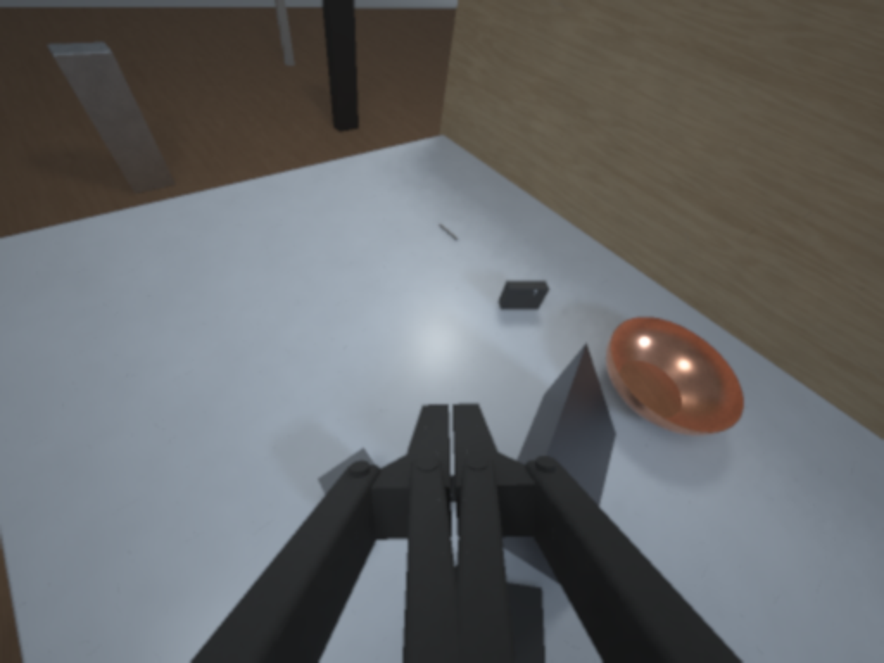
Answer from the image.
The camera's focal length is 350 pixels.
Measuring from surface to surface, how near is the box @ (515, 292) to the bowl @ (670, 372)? 87 mm.
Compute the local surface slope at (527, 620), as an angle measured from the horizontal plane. 0°.
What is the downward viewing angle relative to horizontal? 52°.
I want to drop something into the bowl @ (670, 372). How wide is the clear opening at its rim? 140 mm.
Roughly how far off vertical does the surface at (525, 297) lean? 2°.
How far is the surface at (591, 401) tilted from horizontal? 50°.
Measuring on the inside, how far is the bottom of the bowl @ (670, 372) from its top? 44 mm.
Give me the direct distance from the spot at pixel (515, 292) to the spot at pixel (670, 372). 210 mm.
